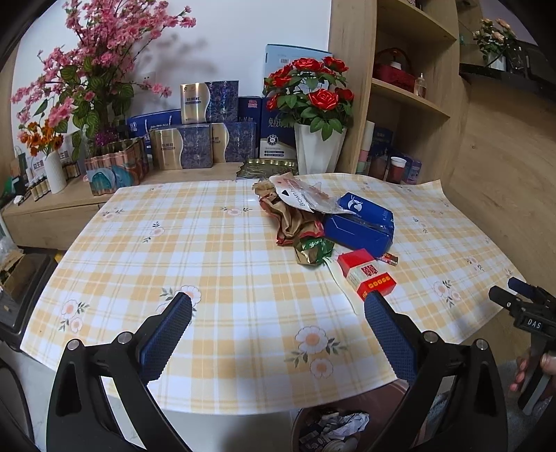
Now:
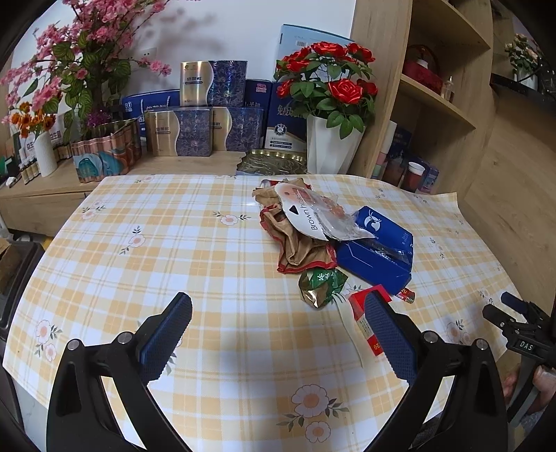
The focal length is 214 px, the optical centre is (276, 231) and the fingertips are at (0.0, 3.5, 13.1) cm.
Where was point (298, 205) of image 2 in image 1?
[289, 190]
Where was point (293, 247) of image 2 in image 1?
[287, 222]
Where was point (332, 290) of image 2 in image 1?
[322, 254]
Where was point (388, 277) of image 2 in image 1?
[370, 242]
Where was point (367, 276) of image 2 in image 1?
[352, 244]
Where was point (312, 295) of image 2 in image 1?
[305, 254]
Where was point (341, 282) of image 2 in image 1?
[329, 248]
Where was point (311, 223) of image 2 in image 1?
[300, 201]
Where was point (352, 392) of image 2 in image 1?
[349, 333]
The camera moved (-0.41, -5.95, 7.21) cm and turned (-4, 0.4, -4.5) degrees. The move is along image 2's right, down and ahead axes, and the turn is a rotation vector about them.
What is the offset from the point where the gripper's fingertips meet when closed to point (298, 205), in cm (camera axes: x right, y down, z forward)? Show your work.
In image 1: (289, 190)
Lens distortion: small
Corrected for the turn = (289, 190) rotated by (4, -0.4, 4.5) degrees = (292, 175)
Disparity in y = 175 - 205 = -30 px
Pixels from centre = 175 - 231 = -56 px
Depth = (focal length * move down - pixels from centre * move ahead) / disparity = (214 * (-5.95) - (-56) * 7.21) / (-30) = (-1273.3 - (-403.76)) / (-30) = -869.54 / (-30) = 29.0 cm
Right of the camera = (x - centre x) * depth / focal length = (298 - 276) * 29.0 / 214 = 3.0 cm
Down from the camera = (y - centre y) * depth / focal length = (205 - 231) * 29.0 / 214 = -3.5 cm
Offset = (right, down, depth) - fingertips = (3.0, -3.5, 29.0) - (0.0, 3.5, 13.1) = (3.0, -7.0, 15.9) cm
Is that point where the fingertips would close? no
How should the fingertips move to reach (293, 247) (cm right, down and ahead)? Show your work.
In image 1: (287, 222)
Lens distortion: small
Corrected for the turn = (287, 222) rotated by (4, -0.4, 4.5) degrees = (287, 208)
Disparity in y = 208 - 247 = -39 px
Pixels from centre = 208 - 231 = -23 px
Depth = (focal length * move down - pixels from centre * move ahead) / disparity = (214 * (-5.95) - (-23) * 7.21) / (-39) = (-1273.3 - (-165.83)) / (-39) = -1107.47 / (-39) = 28.4 cm
Right of the camera = (x - centre x) * depth / focal length = (293 - 276) * 28.4 / 214 = 2.3 cm
Down from the camera = (y - centre y) * depth / focal length = (247 - 231) * 28.4 / 214 = 2.1 cm
Offset = (right, down, depth) - fingertips = (2.3, 2.1, 28.4) - (0.0, 3.5, 13.1) = (2.3, -1.4, 15.3) cm
Is that point where the fingertips would close? no
